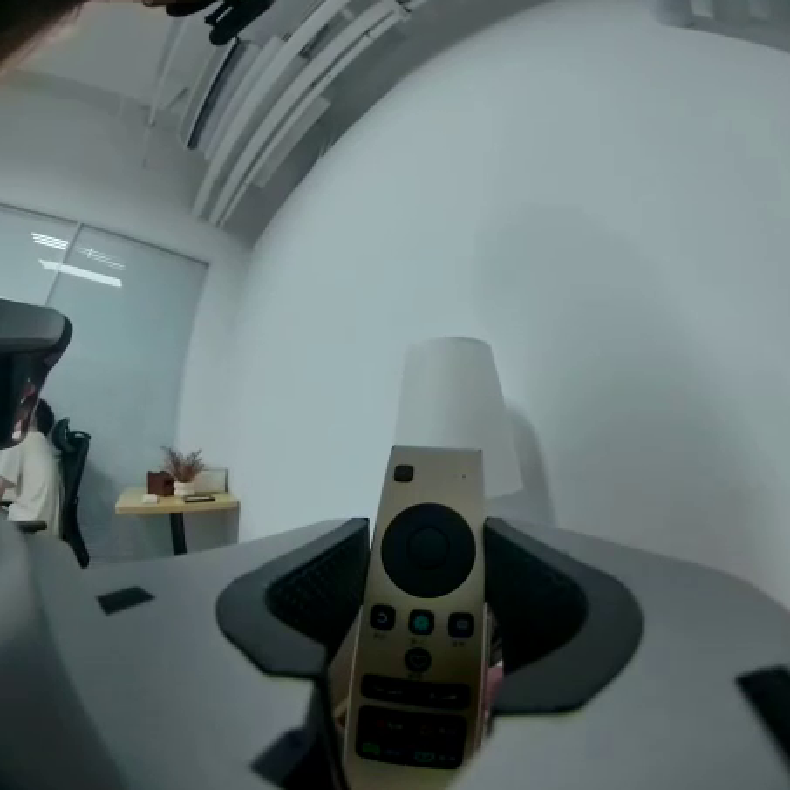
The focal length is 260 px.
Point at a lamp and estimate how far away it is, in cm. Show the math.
Pixel: (450, 400)
Endpoints: (396, 430), (506, 410)
Span in pixels = sqrt((506 - 396)**2 + (430 - 410)**2) = 112 px
True span ~ 12.4 cm
Distance from the camera = focal length * true span / span in pixels = 260 * 12.4 / 112 = 28.8 cm
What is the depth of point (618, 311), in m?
0.302
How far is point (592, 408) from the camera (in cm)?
31.3
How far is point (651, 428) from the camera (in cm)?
26.3
